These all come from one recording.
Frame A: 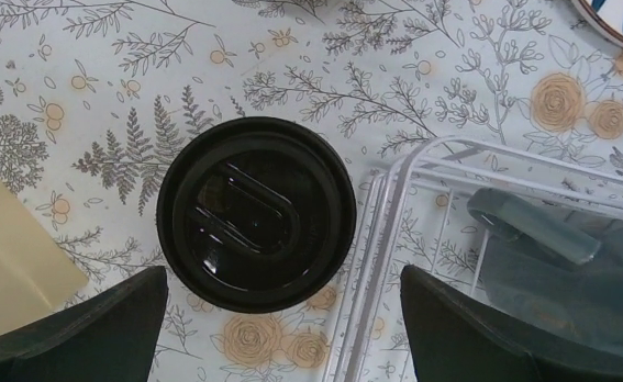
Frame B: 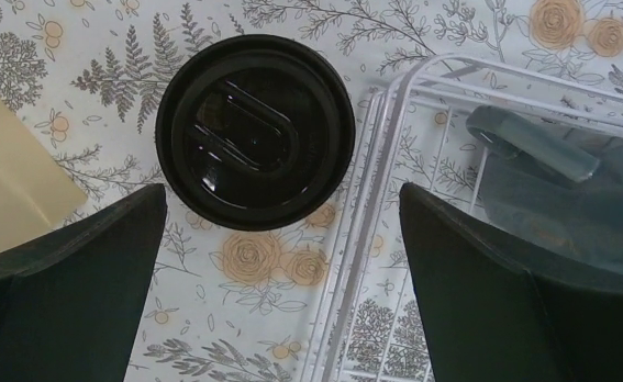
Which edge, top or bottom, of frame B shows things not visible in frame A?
bottom
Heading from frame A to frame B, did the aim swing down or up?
down
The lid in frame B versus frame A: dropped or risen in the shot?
risen
